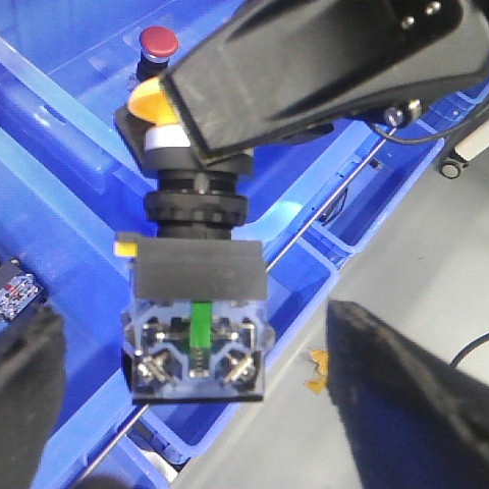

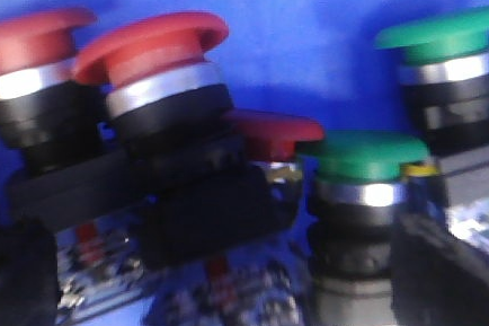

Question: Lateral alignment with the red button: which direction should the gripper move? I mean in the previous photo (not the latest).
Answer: left

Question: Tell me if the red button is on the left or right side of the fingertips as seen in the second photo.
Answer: left

